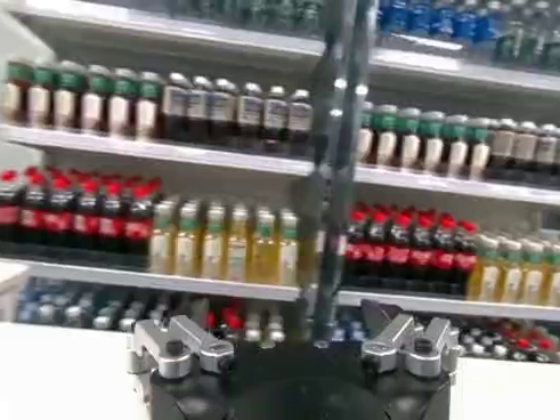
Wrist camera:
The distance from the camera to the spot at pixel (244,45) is 109.3 cm.
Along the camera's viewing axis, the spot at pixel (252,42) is 108.2 cm out.
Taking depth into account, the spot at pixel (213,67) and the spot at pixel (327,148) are 56.3 cm apart.
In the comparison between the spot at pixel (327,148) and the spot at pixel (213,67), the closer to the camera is the spot at pixel (327,148).
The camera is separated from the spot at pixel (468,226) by 117.7 cm.
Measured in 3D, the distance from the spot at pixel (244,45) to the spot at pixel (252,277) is 67.6 cm.
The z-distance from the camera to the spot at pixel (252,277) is 109.1 cm.
